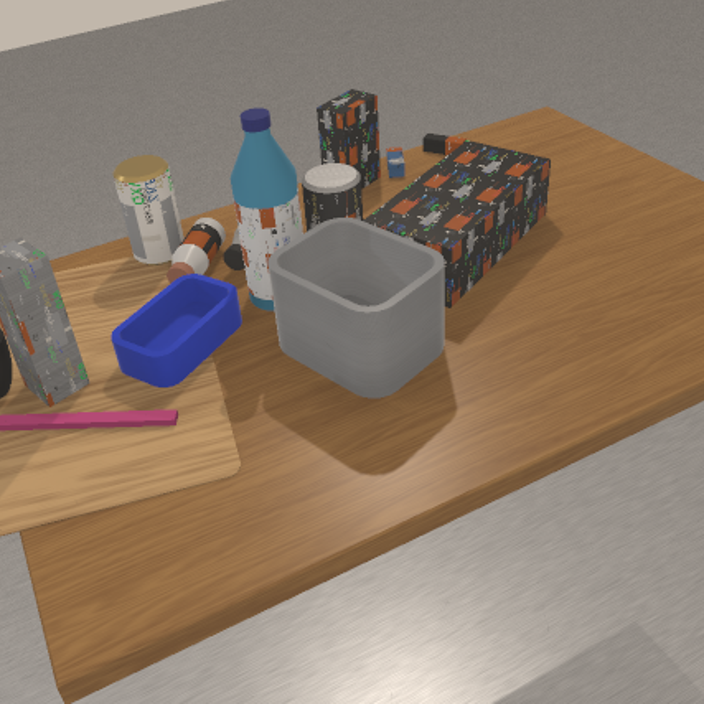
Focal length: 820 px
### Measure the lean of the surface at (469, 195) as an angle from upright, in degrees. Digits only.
90

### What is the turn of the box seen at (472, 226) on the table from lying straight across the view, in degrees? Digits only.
54

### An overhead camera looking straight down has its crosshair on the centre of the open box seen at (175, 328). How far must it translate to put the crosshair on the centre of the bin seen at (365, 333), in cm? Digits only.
19

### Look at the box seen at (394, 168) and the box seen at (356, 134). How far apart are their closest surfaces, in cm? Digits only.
1

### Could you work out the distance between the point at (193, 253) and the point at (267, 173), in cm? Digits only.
18

